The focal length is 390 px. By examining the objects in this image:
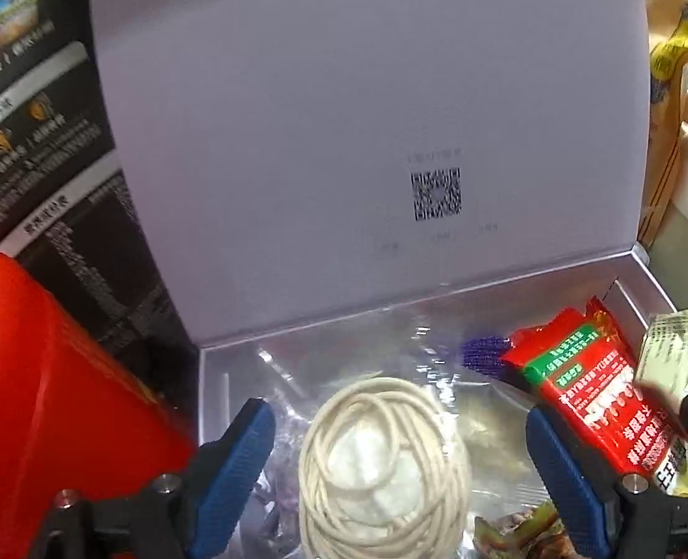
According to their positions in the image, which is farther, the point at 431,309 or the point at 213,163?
the point at 431,309

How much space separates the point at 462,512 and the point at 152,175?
152mm

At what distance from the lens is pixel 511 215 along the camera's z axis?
143 mm

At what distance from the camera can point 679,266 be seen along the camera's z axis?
0.528ft

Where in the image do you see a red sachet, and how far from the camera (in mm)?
(604,403), 115 mm

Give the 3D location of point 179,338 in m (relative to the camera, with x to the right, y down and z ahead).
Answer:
(-0.087, 0.030, 0.188)

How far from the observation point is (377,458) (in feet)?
0.38

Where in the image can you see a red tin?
[4, 410]

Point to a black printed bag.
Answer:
[11,116]

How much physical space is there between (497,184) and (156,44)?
0.14 meters

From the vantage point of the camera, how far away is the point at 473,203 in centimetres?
13.9

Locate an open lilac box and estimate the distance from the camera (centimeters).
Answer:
[224,397], 16.1 centimeters

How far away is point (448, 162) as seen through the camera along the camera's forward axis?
131mm

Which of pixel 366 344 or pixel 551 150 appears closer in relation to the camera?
pixel 551 150

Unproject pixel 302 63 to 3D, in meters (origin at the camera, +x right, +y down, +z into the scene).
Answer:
(-0.016, -0.070, 0.111)

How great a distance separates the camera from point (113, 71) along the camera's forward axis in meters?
0.10

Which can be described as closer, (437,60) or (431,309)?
(437,60)

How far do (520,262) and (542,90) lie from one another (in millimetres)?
75

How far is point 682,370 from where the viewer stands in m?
0.11

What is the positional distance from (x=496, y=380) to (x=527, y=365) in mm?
14

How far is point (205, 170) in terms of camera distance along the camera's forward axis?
0.12 metres

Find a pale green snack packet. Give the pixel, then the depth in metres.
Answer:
[682,344], 0.114 metres
